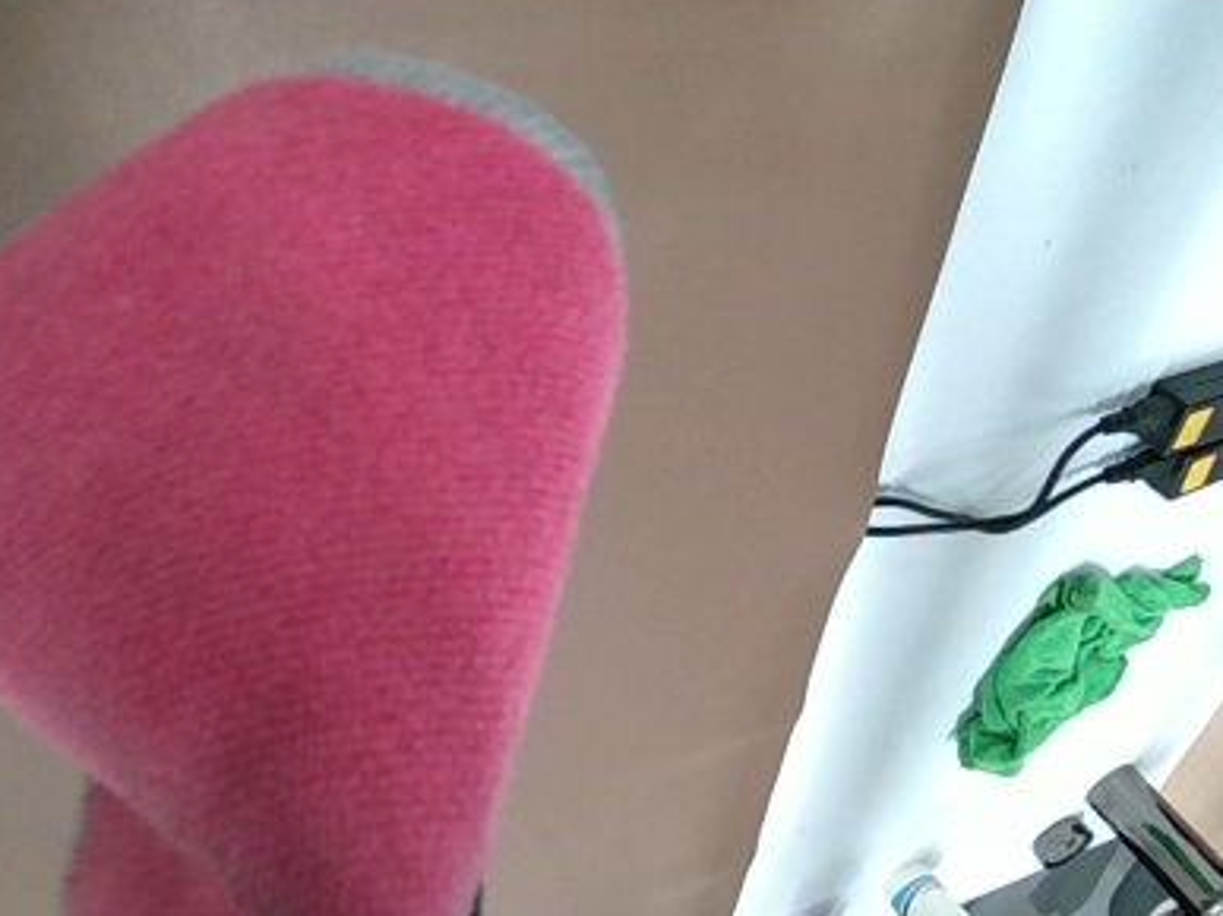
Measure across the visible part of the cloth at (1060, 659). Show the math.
Real span ≈ 20.6 cm
Endpoints: (962, 758), (1147, 572)
Apparent span = sqrt((1147 - 962)^2 + (758 - 572)^2) = 262 px
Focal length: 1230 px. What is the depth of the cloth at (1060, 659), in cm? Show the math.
Distance from the camera = focal length * real span / apparent span = 1230 * 20.6 / 262 = 96.7 cm
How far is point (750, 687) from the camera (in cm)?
81.8
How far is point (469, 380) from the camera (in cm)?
14.2
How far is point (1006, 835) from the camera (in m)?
1.218
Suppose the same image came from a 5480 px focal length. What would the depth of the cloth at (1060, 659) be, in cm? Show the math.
Distance from the camera = focal length * real span / apparent span = 5480 * 20.6 / 262 = 430.9 cm
